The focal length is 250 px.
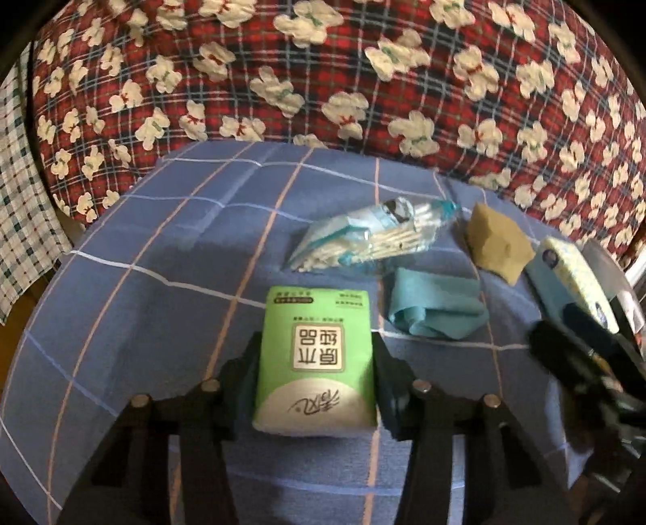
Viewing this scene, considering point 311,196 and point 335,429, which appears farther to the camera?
point 311,196

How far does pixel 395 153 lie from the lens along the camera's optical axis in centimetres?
30.4

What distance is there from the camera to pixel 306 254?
150 millimetres

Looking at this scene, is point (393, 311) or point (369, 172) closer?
point (393, 311)

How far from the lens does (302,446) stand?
0.097 m

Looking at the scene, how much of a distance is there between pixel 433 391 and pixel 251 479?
0.089 metres

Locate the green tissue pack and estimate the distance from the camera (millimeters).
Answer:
(317,360), 95 millimeters

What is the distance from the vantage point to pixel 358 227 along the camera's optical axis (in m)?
0.124

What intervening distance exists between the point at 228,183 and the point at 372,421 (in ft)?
0.780

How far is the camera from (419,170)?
30.5 centimetres

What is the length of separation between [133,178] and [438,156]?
0.550 m

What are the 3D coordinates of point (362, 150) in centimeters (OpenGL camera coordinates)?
(6.5, 17.7, -31.1)

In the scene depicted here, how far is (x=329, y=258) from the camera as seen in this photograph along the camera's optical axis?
0.491ft

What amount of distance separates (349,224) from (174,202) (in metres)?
0.177

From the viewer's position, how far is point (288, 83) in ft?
0.793

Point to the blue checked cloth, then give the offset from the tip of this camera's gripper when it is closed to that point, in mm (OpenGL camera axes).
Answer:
(162,283), offset (-103, 30, -13)

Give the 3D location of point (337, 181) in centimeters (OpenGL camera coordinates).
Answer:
(2.4, 10.3, -25.4)

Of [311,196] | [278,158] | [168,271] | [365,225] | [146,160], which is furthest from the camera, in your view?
[146,160]

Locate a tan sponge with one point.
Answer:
(499,240)

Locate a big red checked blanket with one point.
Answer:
(323, 81)

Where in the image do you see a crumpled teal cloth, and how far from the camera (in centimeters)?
(436, 309), 13.9 centimeters

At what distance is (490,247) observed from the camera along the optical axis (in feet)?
0.564
